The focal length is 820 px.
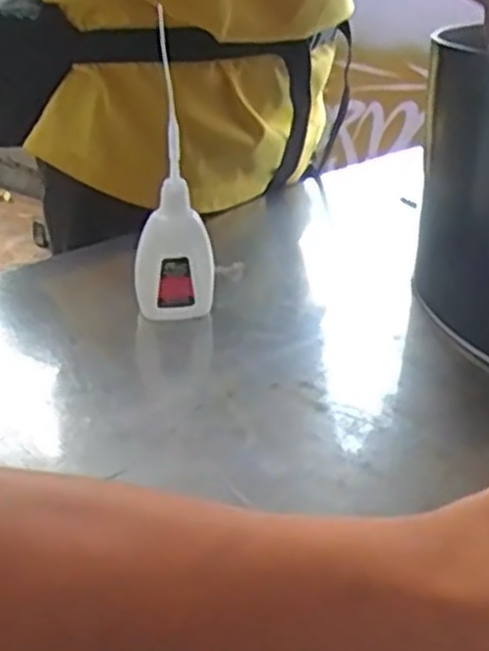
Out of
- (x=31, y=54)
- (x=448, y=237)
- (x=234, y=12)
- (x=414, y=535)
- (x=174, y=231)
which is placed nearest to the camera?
(x=414, y=535)

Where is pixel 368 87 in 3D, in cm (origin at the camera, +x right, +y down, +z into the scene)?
(30.3, -57.9, 197.8)

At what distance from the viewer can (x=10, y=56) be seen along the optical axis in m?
0.641

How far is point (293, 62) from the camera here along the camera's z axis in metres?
0.637

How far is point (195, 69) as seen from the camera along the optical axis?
1.895 ft

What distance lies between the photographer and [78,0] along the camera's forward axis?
567mm

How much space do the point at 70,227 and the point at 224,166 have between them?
13.6 centimetres

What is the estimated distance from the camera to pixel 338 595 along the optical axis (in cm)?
20.7

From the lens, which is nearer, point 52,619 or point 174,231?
point 52,619

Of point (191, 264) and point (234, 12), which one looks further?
point (234, 12)

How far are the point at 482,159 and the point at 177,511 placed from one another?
1.077 ft

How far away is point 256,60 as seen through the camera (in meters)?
0.611

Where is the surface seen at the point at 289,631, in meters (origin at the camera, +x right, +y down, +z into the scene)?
(0.011, 0.077, 0.214)

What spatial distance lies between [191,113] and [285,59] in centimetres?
10.1

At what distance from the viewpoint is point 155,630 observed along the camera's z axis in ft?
0.710

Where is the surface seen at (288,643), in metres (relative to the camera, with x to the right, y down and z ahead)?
(0.011, 0.081, 0.217)

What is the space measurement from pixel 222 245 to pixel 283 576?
0.474 metres

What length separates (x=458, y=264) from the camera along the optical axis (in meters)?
0.500

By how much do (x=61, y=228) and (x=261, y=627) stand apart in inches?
19.50

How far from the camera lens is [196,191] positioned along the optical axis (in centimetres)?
62.4

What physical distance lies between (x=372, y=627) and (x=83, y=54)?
1.674 feet

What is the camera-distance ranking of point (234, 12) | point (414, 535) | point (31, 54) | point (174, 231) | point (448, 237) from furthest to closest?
1. point (31, 54)
2. point (234, 12)
3. point (448, 237)
4. point (174, 231)
5. point (414, 535)

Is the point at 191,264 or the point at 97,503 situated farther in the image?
the point at 191,264
